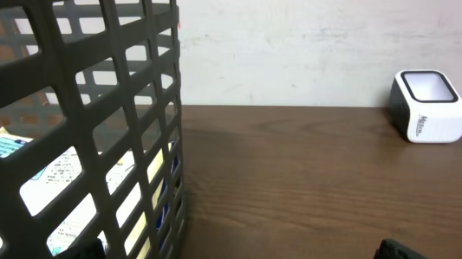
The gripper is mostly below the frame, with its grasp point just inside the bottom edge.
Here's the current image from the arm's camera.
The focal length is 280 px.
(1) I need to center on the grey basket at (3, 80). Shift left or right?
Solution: left
